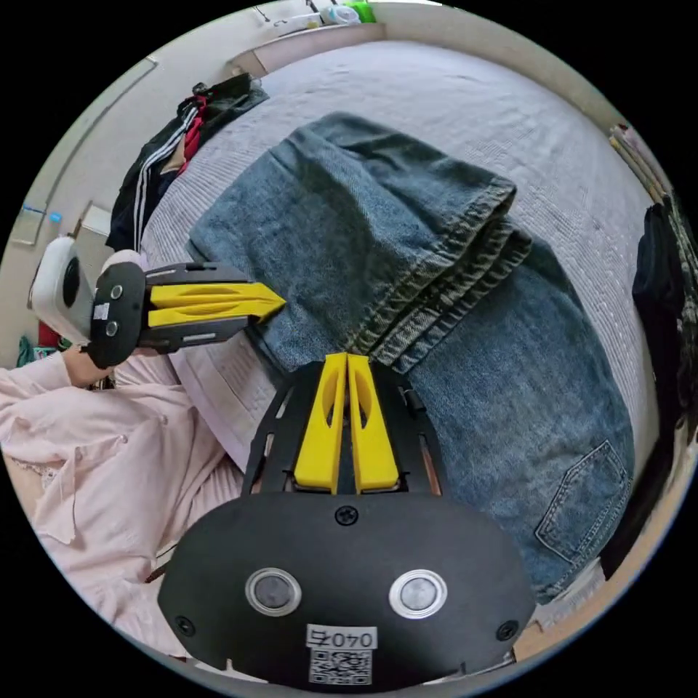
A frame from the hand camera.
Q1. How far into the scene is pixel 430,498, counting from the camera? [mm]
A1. approximately 46mm

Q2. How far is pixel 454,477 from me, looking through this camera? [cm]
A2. approximately 14.1cm

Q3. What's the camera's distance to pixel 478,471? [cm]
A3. approximately 13.8cm

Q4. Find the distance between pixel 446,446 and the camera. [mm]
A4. approximately 142mm

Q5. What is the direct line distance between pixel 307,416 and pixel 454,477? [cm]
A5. approximately 14.4cm

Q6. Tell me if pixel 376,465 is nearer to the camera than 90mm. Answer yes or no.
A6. yes

